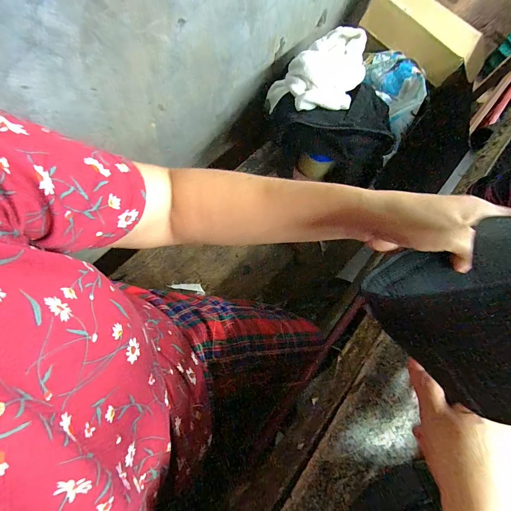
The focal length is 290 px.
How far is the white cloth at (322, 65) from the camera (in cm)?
61.3
